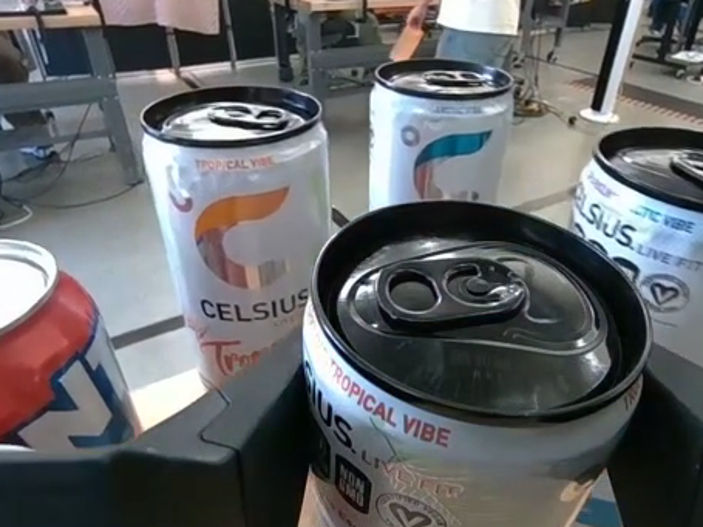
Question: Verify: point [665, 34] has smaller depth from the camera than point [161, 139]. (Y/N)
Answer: N.

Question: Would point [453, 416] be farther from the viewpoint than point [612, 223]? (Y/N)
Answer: N.

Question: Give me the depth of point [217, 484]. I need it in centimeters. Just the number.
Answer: 6.8

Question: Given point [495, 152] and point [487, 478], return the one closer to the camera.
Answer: point [487, 478]

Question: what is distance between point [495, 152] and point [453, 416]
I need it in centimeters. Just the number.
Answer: 14.4

